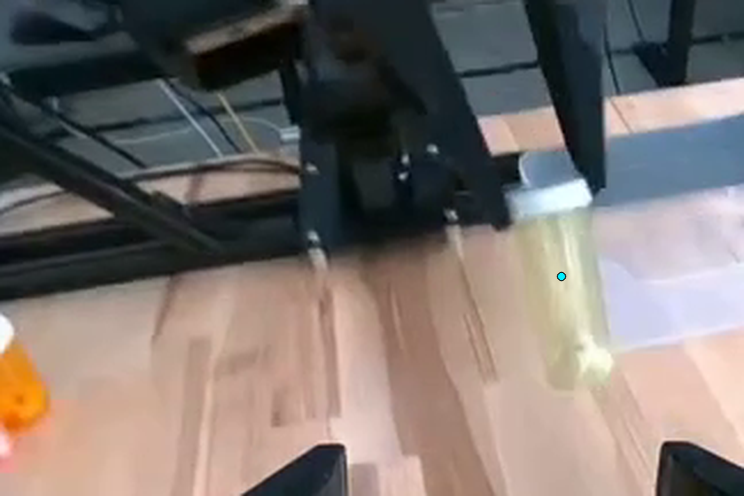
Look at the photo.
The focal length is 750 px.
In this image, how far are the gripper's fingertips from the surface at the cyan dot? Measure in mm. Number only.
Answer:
125
